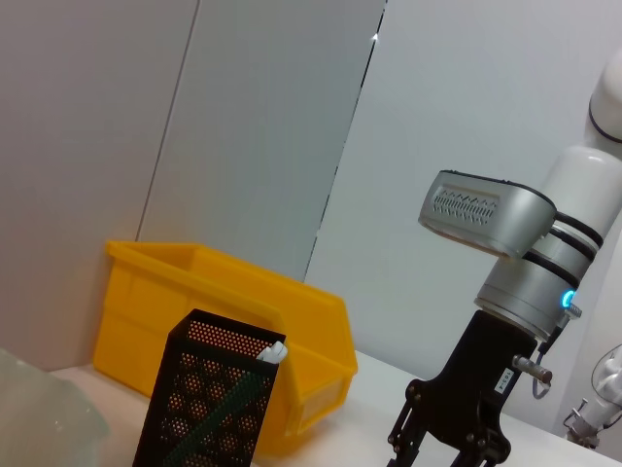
Question: How far is pixel (595, 404) to pixel (175, 287) in cm? Just the number.
Answer: 175.5

Question: How far is pixel (197, 220) to pixel (291, 443) in cm? Just the number.
Answer: 25.6

Question: How far is pixel (88, 109) to pixel (392, 423) in cm? Just the number.
Answer: 43.5

Question: Tell me how far into the scene pixel (163, 321) sits, measured from the camera. (in cm) Just the number.
Answer: 51.0

